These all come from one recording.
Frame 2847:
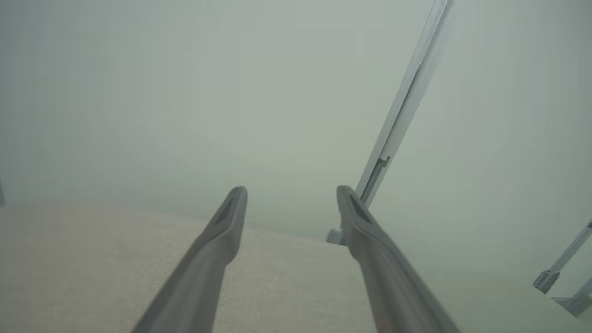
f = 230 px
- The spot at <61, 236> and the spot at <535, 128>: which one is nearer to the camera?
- The spot at <61, 236> is nearer the lens.
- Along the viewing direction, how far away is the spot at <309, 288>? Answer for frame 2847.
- 30 cm from the camera.
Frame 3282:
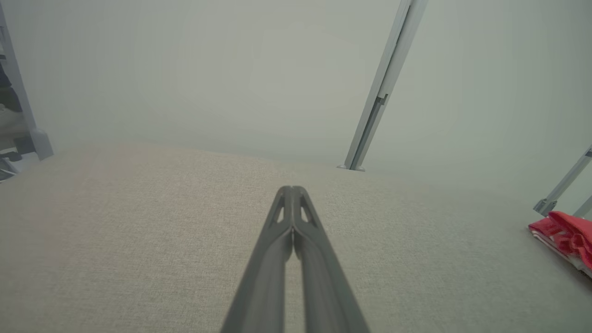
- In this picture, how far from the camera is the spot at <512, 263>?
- Somewhere near 34 cm.
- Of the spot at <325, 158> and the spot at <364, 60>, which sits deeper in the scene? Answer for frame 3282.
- The spot at <325, 158> is farther.
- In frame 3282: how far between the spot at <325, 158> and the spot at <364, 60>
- Looks like 33 cm.
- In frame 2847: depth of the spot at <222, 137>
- 45 cm from the camera.
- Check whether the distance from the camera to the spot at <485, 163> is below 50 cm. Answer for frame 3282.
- No
